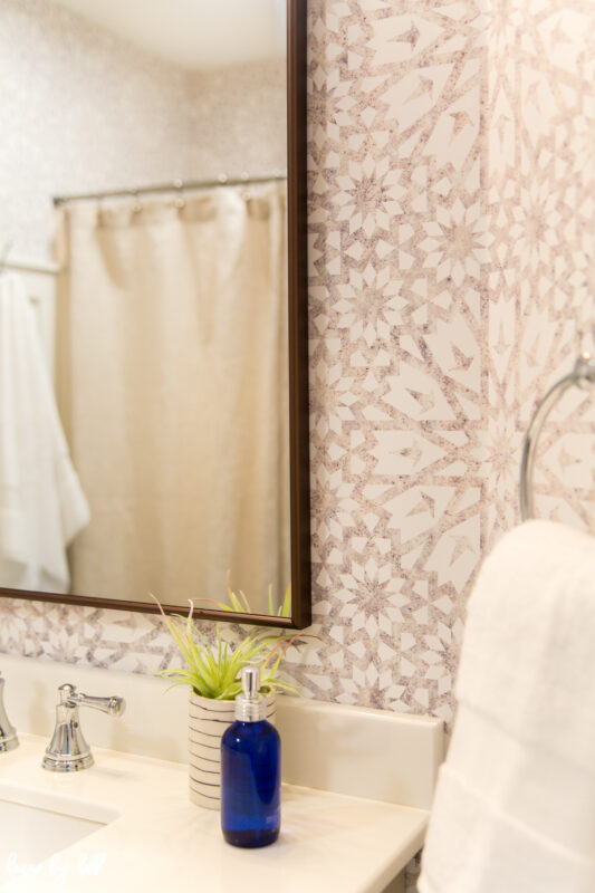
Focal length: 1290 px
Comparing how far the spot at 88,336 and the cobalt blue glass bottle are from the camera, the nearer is the cobalt blue glass bottle.
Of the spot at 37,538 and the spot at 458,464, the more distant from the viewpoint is the spot at 37,538.
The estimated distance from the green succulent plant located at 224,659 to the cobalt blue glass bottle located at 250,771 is 17 centimeters.
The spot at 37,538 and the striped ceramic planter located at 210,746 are 44 centimeters apart.
